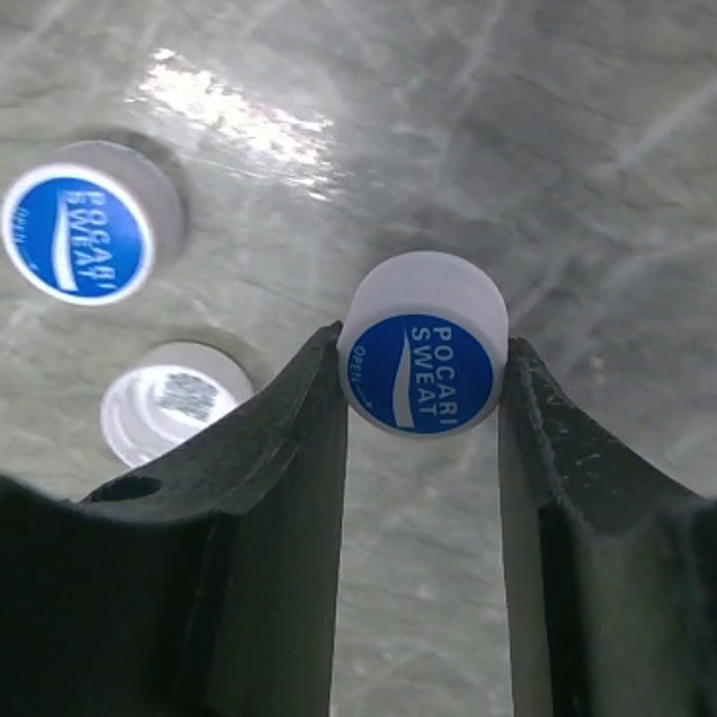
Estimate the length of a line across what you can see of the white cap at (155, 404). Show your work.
Actual size: about 3.4 cm
Opposite edges: (106, 437), (227, 358)
Size in pixels = sqrt((227 - 106)^2 + (437 - 358)^2) = 145 px
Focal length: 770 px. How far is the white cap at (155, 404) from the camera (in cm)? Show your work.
Depth = focal length * actual size / size in pixels = 770 * 3.4 / 145 = 18.1 cm
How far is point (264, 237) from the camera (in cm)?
16.0
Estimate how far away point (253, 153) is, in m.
0.153
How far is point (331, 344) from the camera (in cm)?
13.6
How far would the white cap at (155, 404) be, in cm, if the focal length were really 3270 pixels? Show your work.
Depth = focal length * actual size / size in pixels = 3270 * 3.4 / 145 = 76.7 cm
